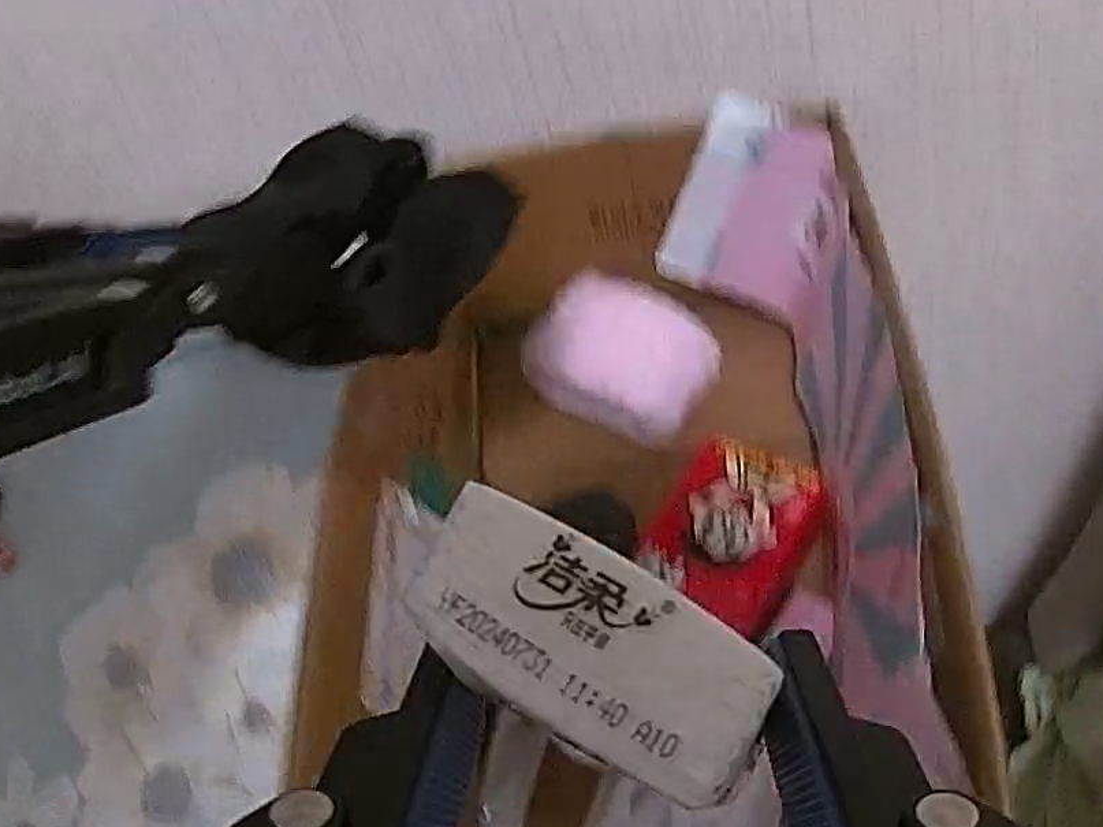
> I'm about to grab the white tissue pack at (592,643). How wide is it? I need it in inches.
About 0.9 in across.
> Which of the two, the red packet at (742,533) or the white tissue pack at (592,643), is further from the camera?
The red packet.
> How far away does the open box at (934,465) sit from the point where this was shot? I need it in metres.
Roughly 0.203 m from the viewpoint.
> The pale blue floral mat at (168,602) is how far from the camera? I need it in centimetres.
33.3 cm from the camera.
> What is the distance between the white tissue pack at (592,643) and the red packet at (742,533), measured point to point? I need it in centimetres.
Looks like 18.8 cm.
